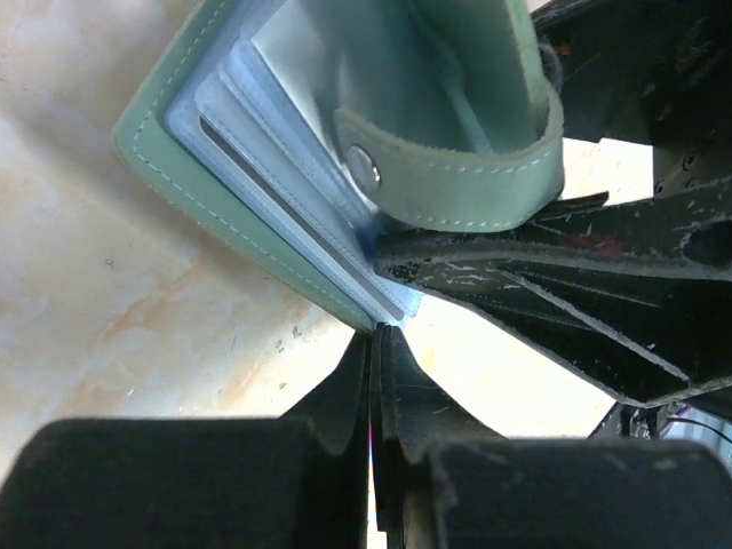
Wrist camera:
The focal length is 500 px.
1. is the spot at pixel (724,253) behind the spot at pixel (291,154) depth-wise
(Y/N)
N.
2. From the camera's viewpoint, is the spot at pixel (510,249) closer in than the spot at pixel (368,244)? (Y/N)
Y.
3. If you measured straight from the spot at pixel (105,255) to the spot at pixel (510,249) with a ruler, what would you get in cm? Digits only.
9.3
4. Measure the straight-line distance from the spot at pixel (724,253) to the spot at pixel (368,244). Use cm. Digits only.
8.1
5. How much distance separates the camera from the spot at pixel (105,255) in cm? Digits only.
11.8
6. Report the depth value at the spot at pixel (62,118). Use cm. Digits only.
10.4
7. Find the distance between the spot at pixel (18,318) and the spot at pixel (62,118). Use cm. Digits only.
4.5
